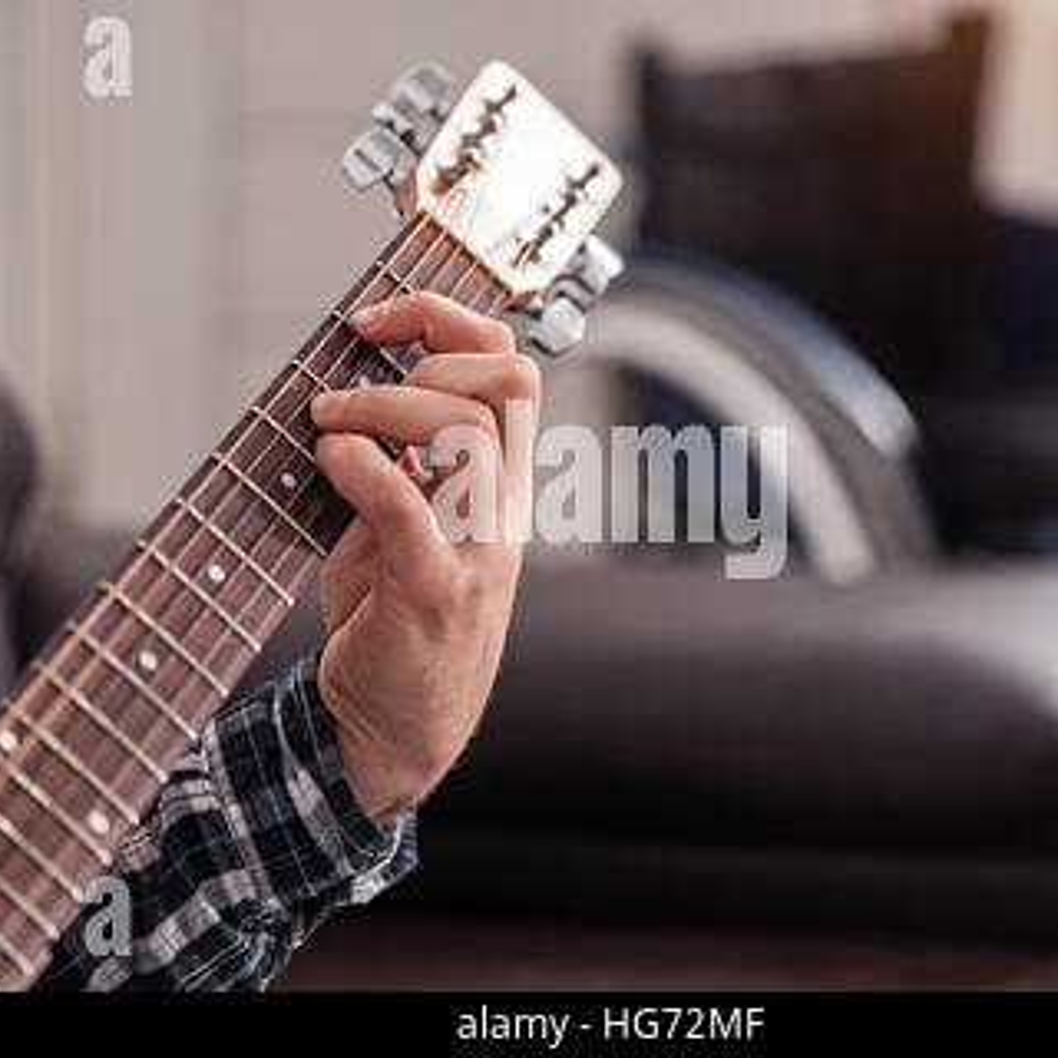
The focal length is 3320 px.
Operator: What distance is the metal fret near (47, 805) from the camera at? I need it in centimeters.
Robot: 96.5 cm
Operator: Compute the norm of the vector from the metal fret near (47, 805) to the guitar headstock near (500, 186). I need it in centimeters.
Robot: 27.5 cm
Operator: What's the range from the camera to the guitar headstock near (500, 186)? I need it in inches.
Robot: 43.8 in
